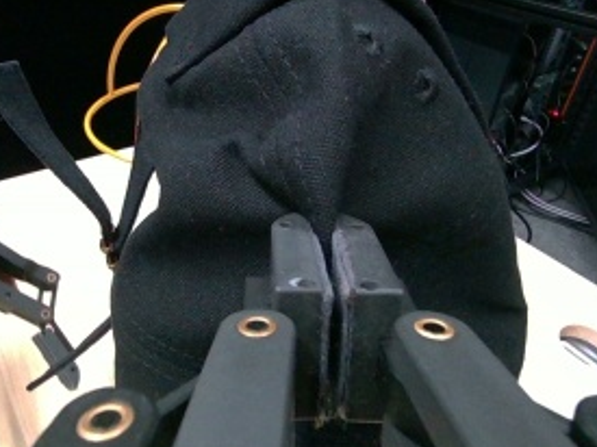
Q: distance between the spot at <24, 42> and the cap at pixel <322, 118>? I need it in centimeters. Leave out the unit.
117.3

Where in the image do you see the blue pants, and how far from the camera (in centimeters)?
Not in the image

